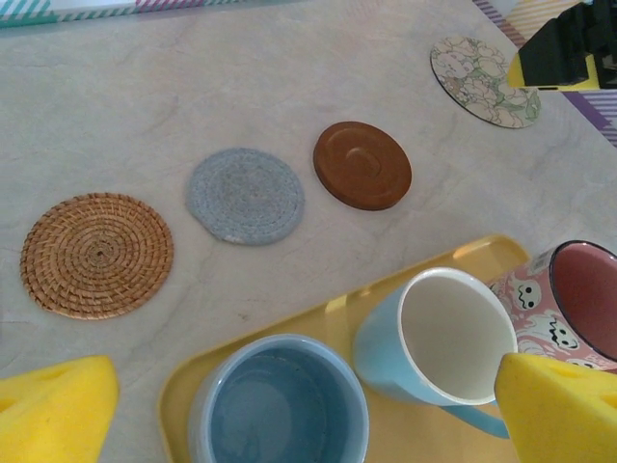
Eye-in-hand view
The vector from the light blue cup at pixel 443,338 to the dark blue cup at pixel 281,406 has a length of 13.2 centimetres.
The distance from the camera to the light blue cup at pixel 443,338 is 28.6 centimetres.
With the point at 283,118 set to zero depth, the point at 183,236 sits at -9.2 centimetres.
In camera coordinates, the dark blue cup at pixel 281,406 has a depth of 27.3 centimetres.
